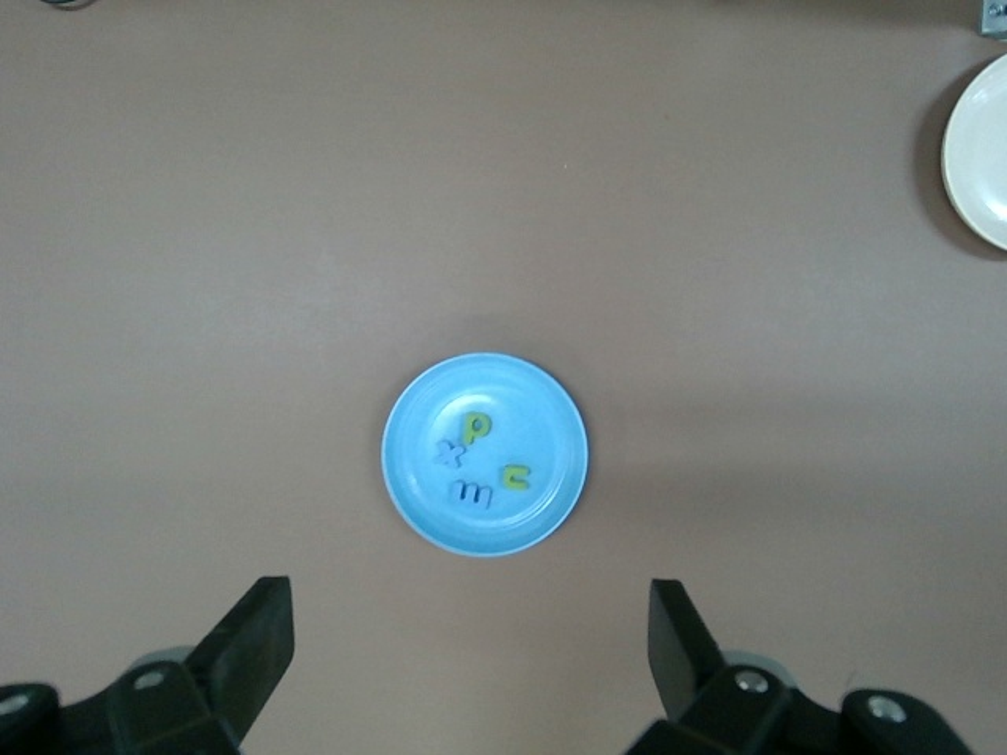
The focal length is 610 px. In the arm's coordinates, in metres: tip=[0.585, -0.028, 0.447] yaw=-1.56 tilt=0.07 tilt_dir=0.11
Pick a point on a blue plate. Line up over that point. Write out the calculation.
Blue plate: at (483, 447)
Spot straight below the gripper: (502, 436)
Gap right in the picture: about -0.019 m
Gap up in the picture: about -0.011 m
Picture right, in the arm's axes = (cos(yaw), sin(yaw)) = (cos(-1.56), sin(-1.56)) = (0.011, -1.000)
Picture up, in the arm's axes = (-sin(yaw), cos(yaw)) = (1.000, 0.011)
Move = gap right * picture right + gap up * picture up = -0.019 * (0.011, -1.000) + (-0.011) * (1.000, 0.011) = (-0.011, 0.019) m
New position = tip + move = (0.585, -0.028) + (-0.011, 0.019) = (0.574, -0.009) m
Length of the move = sqrt((-0.011)^2 + 0.019^2) = 0.022 m
Lined up to begin with (within 0.02 m)? 0.022 >= 0.02, so no
